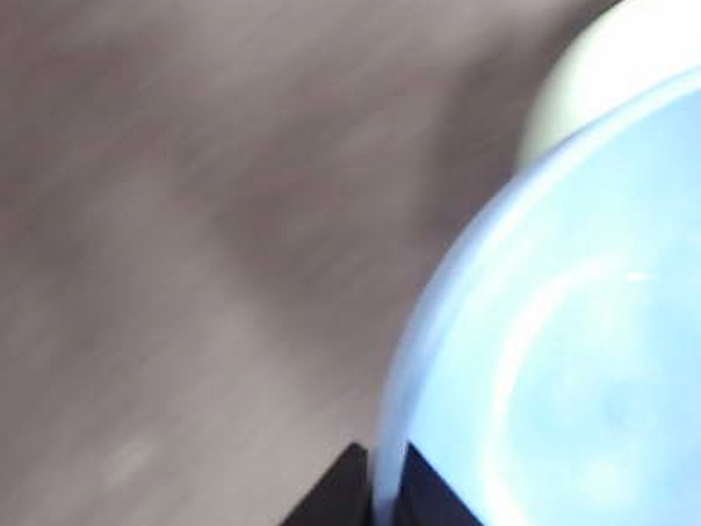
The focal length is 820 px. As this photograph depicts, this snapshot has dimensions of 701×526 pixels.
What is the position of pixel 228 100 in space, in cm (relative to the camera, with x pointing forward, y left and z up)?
(28.1, 4.1, 5.5)

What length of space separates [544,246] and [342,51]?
17.5 cm

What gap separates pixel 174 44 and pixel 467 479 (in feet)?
0.641

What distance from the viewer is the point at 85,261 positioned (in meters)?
0.261

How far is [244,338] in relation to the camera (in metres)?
0.267

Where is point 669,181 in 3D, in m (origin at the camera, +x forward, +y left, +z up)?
(0.137, -0.054, 0.014)

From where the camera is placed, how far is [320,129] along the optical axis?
287 millimetres

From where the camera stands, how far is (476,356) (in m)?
0.142

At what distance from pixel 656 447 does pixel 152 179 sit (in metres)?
0.181

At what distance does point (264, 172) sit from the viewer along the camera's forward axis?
0.917 ft

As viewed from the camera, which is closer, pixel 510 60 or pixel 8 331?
pixel 8 331

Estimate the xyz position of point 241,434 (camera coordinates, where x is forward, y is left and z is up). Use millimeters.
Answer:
(261, 35, -54)

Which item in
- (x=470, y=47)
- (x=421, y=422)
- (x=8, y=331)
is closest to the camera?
(x=421, y=422)

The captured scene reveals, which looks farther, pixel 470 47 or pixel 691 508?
pixel 470 47

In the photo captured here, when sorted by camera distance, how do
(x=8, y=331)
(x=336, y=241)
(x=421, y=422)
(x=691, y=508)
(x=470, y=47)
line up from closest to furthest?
1. (x=421, y=422)
2. (x=691, y=508)
3. (x=8, y=331)
4. (x=336, y=241)
5. (x=470, y=47)

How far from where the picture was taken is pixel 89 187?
0.266 meters

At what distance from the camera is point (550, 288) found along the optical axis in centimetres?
14.5

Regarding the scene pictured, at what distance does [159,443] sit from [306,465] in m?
0.046

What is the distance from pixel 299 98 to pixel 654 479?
0.598 ft

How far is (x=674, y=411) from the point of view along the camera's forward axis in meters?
0.153

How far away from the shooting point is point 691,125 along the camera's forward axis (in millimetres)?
129

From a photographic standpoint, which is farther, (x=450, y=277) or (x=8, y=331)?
(x=8, y=331)
